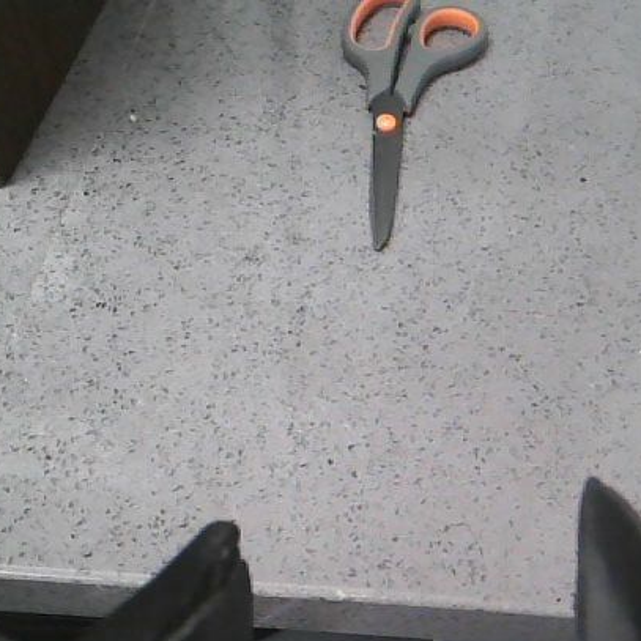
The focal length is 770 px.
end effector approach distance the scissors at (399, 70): 0.349 meters.
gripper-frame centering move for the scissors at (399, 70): 0.008 meters left, 0.070 meters up.
